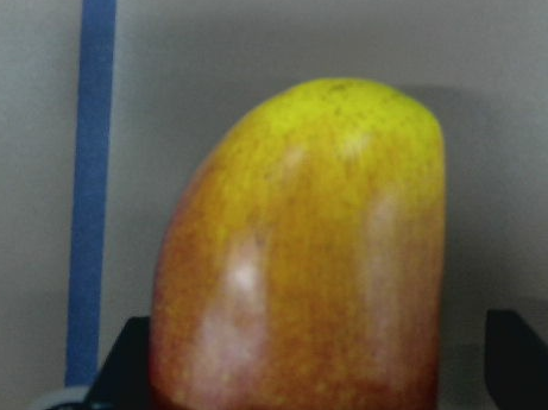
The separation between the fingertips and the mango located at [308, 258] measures 2.7 inches.
